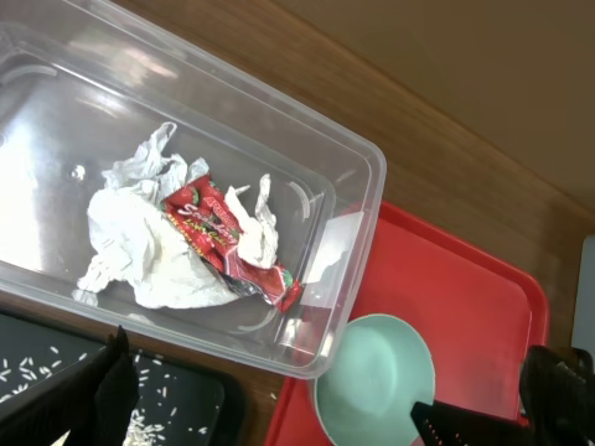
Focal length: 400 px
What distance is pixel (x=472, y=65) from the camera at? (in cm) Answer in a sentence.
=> I'd say 41cm.
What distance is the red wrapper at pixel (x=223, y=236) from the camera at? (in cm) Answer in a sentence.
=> I'd say 34cm.
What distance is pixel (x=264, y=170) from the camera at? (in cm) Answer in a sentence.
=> I'd say 39cm.
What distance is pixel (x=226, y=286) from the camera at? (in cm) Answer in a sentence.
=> I'd say 33cm.
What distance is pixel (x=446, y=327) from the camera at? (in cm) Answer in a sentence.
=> I'd say 43cm.
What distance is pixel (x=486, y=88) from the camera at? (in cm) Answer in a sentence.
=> I'd say 42cm.
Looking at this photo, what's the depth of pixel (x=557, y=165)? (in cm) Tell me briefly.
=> About 49cm.
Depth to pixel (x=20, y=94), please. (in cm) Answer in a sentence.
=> I'd estimate 34cm.
